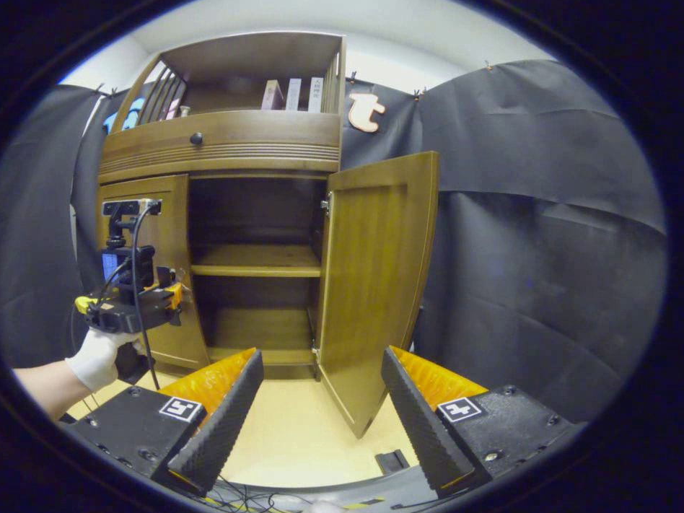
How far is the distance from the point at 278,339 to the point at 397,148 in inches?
44.45

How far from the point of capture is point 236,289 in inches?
32.14

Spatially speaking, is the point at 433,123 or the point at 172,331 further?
the point at 433,123

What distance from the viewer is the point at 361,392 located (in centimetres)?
32.3

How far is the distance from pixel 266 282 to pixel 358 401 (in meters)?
0.632

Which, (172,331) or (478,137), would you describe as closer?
(172,331)

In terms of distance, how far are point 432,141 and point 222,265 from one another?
1.126 meters

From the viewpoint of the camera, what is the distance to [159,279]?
0.385 meters

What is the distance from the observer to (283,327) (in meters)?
0.743

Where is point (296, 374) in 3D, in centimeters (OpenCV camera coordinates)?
(-13.2, 40.7, 60.0)

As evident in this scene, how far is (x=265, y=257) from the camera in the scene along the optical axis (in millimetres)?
578

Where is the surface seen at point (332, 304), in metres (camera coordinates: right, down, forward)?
(-0.019, 0.110, 0.452)

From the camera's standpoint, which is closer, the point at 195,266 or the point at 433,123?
the point at 195,266

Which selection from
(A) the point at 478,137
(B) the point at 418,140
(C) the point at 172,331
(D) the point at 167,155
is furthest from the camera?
(B) the point at 418,140

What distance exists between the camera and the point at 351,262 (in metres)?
0.366

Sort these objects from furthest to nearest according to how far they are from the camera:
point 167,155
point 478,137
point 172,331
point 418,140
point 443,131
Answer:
point 418,140, point 443,131, point 478,137, point 172,331, point 167,155

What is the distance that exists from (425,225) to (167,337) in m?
0.635

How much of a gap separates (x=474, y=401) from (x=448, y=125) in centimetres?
118.9

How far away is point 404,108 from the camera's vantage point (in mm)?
1015

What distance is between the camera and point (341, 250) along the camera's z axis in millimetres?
398

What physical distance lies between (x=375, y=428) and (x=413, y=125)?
4.895 feet

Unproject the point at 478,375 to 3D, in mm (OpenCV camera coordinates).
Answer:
(546, 513, 663)

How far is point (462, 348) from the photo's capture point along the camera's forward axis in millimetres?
767
